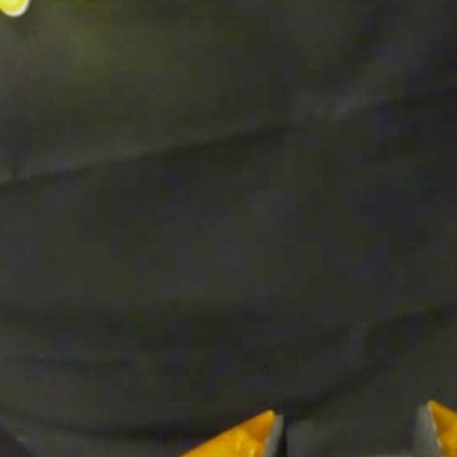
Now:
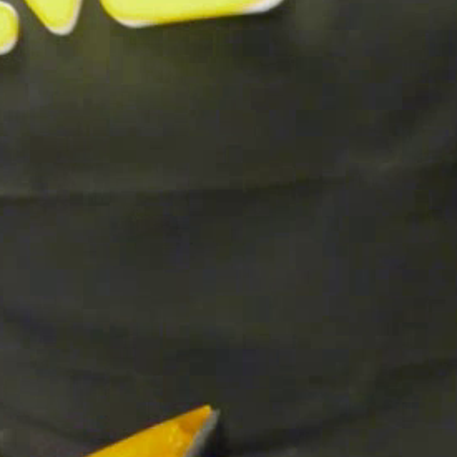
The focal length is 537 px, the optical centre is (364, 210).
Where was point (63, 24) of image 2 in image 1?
[18, 6]
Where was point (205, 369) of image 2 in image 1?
[202, 342]
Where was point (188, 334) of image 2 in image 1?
[178, 305]
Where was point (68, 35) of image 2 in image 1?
[24, 16]
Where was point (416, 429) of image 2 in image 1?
[422, 384]
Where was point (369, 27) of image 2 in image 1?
out of view
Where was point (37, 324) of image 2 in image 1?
[31, 315]
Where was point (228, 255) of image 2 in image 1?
[204, 216]
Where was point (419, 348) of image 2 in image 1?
[410, 295]
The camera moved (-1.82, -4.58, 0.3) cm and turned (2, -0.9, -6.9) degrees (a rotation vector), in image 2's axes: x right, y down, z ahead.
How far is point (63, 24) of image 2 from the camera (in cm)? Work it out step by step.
Same point in image 1: (18, 6)
Lens distortion: too large to triangulate
Estimated depth ≈ 36.9 cm
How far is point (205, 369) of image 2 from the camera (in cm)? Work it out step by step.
Same point in image 1: (202, 342)
Lens distortion: too large to triangulate
Estimated depth ≈ 64.7 cm
